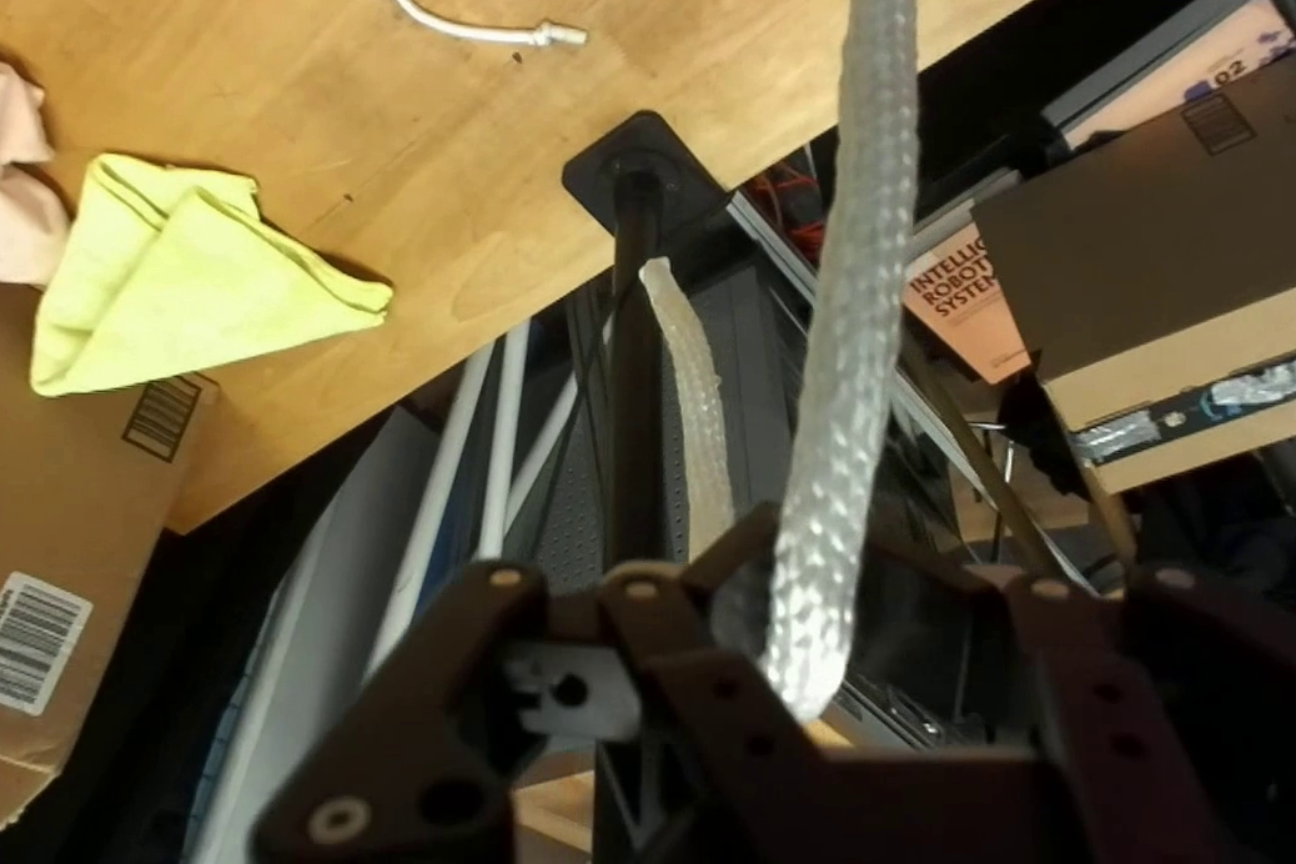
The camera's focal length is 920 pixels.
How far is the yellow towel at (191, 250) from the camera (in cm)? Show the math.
Real span ≈ 13.4 cm
Edge pixels: (174, 169), (217, 365)
Span in the image = sqrt((217 - 174)^2 + (365 - 169)^2) = 201 px
Distance = focal length * real span / span in the image = 920 * 13.4 / 201 = 61.3 cm
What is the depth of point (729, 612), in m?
0.127
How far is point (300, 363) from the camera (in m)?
0.727
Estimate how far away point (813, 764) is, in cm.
8.5
